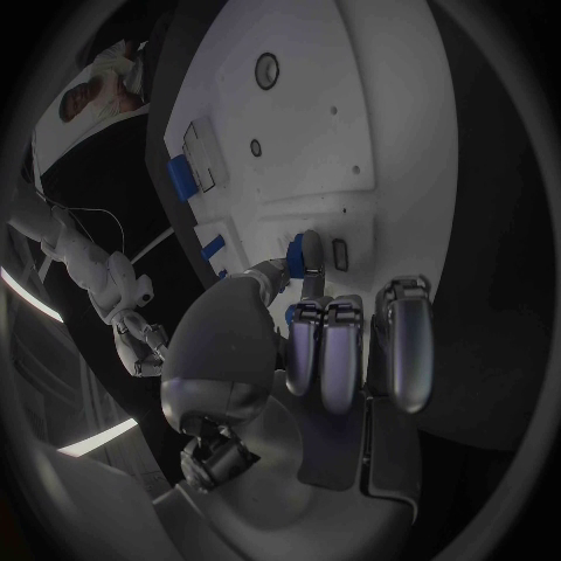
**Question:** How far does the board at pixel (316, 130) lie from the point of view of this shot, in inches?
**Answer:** 3.2

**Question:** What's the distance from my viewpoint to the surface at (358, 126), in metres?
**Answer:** 0.066

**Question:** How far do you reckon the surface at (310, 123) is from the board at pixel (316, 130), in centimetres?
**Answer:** 0.5

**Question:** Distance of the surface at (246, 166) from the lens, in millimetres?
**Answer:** 133

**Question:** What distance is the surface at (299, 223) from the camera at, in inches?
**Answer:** 5.2

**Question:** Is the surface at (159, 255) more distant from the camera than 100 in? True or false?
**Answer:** false

